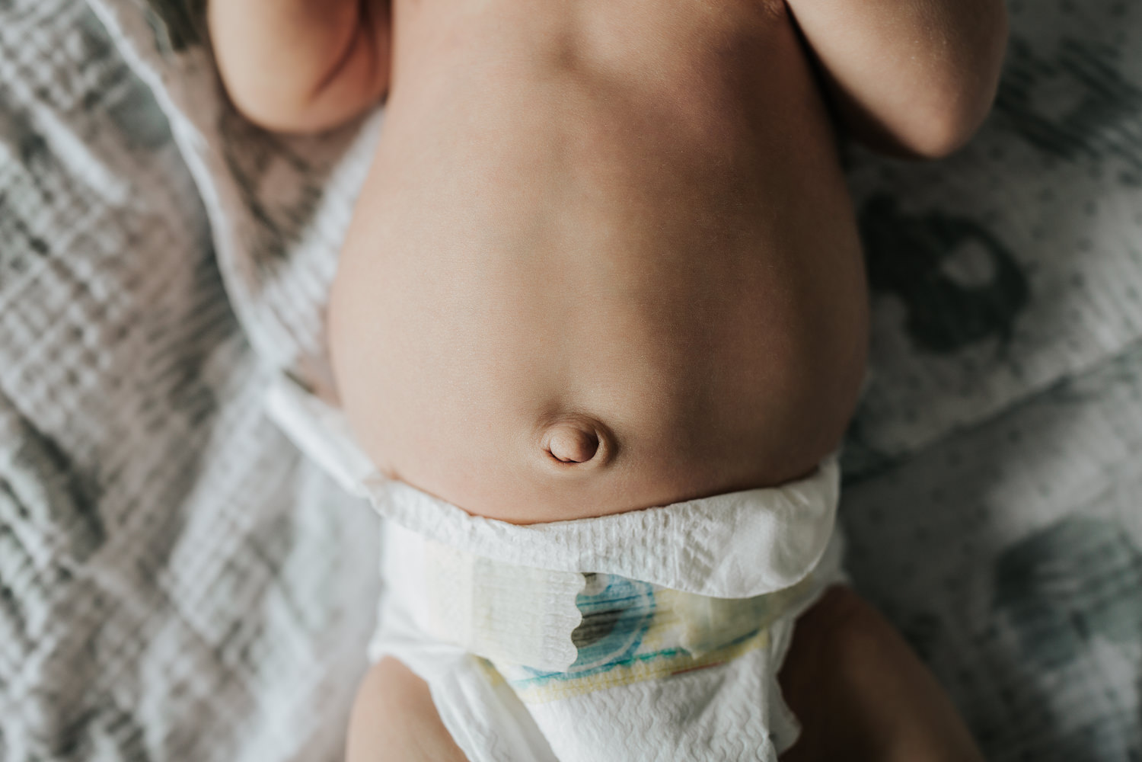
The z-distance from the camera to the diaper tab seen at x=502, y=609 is 12.4 in.
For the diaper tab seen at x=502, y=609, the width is 1.1 in.
